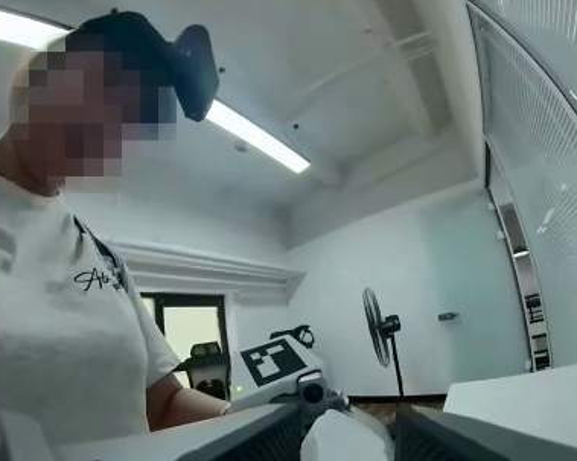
1. how far is pixel 547,422 from pixel 153,174 in real life
[cm] A rough figure will do. Return JSON.
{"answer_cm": 353}
2. which of pixel 518,186 and pixel 519,338 does the camera see from farther away
Return JSON.
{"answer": "pixel 519,338"}
3. Could you check which is nearer to the camera, pixel 378,175 or pixel 547,422? Return JSON.
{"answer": "pixel 547,422"}
4. What depth would a depth sensor at the camera report for pixel 347,260 (cm)? A rough figure will do. Return JSON.
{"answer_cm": 296}
5. Compared with pixel 153,174, is pixel 227,209 farther from the camera? Return JSON.
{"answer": true}
